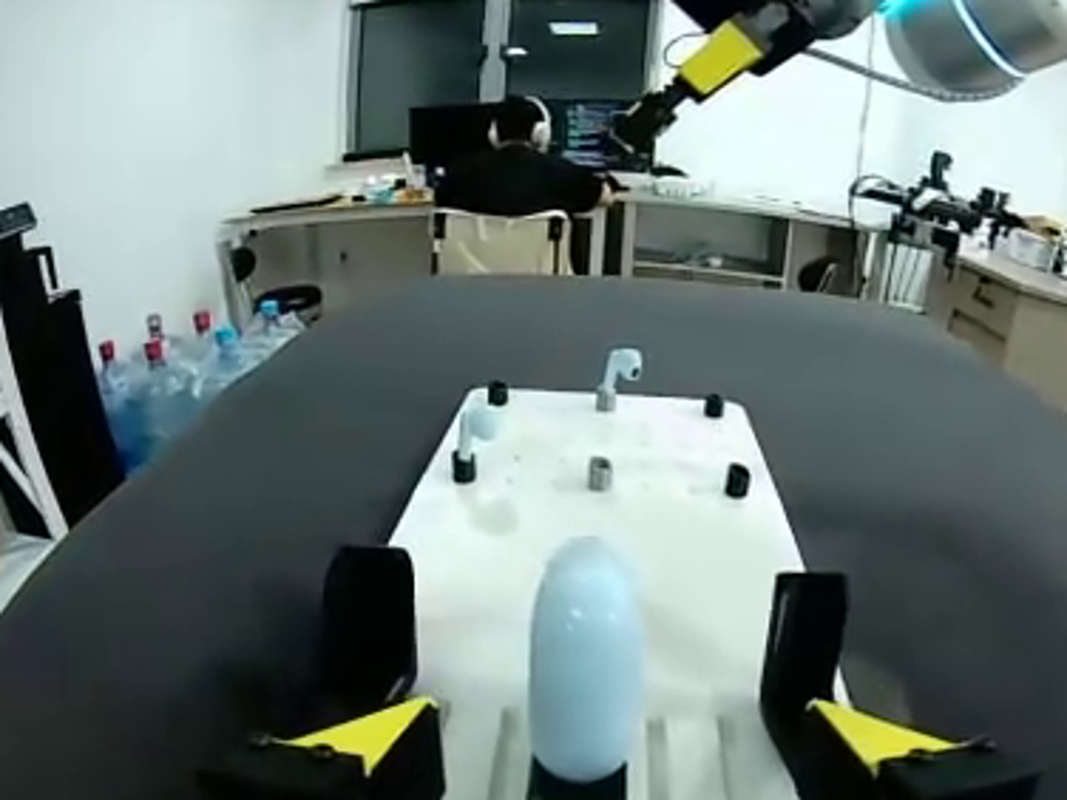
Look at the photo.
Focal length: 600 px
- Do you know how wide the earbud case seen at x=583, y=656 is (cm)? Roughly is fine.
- 2cm
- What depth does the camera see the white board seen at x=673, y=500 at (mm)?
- 255mm
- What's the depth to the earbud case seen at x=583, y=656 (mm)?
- 111mm
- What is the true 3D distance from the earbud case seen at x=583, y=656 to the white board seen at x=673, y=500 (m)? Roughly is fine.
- 0.15m
